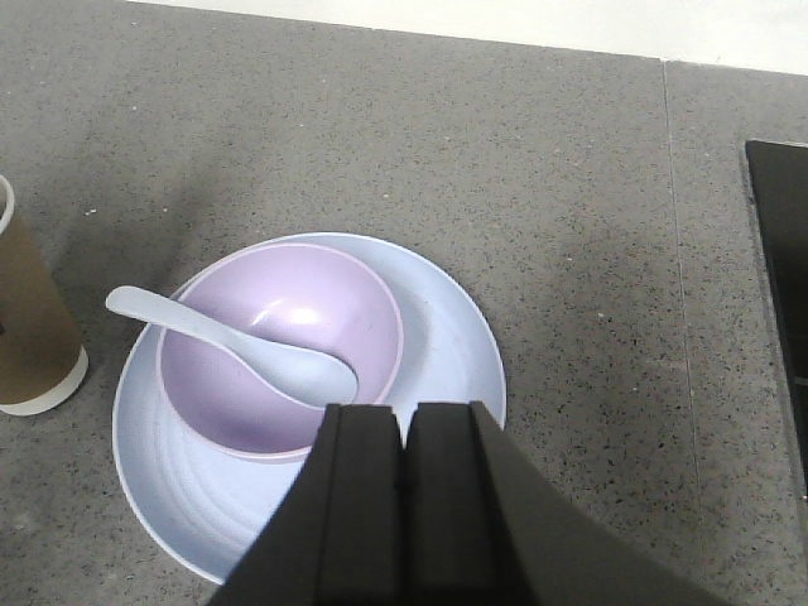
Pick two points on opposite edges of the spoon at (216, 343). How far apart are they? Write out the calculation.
Real size ≈ 14.7 cm
Opposite edges: (106, 304), (355, 392)
Apparent size = √((355 - 106)² + (392 - 304)²) = 264 px
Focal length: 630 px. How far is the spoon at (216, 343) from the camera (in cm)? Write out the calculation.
Depth = focal length × real size / apparent size = 630 × 14.7 / 264 = 35.1 cm
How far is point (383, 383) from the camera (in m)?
0.342
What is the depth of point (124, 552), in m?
0.333
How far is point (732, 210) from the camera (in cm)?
47.5
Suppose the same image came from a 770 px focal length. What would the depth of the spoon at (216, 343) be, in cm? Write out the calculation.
Depth = focal length × real size / apparent size = 770 × 14.7 / 264 = 42.9 cm
